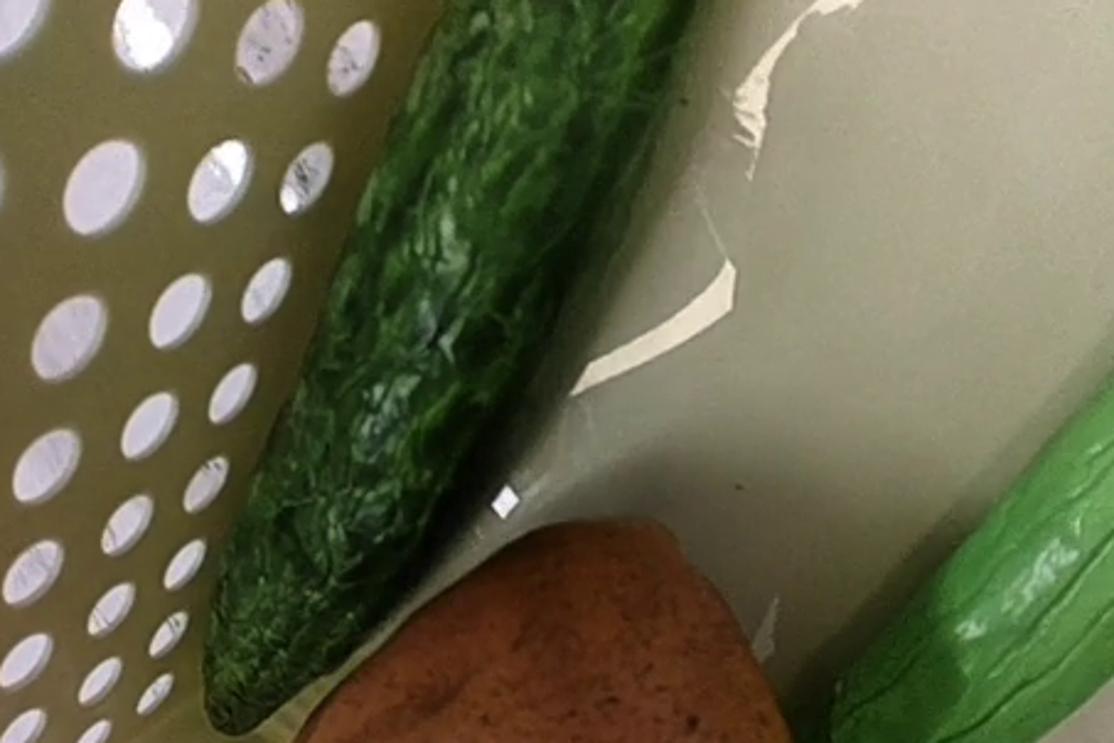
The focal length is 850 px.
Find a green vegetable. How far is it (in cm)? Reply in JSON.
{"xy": [520, 139], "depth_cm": 7.8}
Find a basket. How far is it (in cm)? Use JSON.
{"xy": [89, 89], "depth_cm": 5.7}
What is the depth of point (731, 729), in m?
0.081
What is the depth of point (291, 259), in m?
0.096
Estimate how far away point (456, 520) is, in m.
0.119
